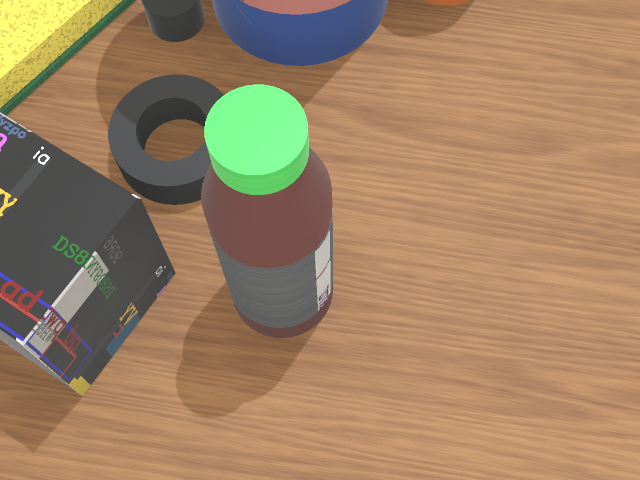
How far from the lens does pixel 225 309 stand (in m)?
0.383

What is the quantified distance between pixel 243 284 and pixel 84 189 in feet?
0.217

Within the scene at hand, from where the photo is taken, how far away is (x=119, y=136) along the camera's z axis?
39.4 cm

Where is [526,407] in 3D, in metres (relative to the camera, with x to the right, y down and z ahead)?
(0.084, 0.068, 0.364)

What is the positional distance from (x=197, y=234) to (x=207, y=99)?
6.1 cm

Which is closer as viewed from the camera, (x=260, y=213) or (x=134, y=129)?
(x=260, y=213)

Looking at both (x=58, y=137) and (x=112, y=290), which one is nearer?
(x=112, y=290)

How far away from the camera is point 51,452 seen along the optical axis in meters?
0.360

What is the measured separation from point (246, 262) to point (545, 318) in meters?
0.146

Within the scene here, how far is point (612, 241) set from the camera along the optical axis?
1.285ft

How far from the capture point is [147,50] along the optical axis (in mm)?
434

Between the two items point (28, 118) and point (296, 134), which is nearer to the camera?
point (296, 134)

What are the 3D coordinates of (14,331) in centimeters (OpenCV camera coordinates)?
(-10.2, 3.1, 30.0)

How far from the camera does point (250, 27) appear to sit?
16.17 inches

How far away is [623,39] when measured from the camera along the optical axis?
43.2 centimetres

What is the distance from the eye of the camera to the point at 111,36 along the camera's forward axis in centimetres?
43.8

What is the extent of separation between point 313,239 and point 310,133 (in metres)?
0.130
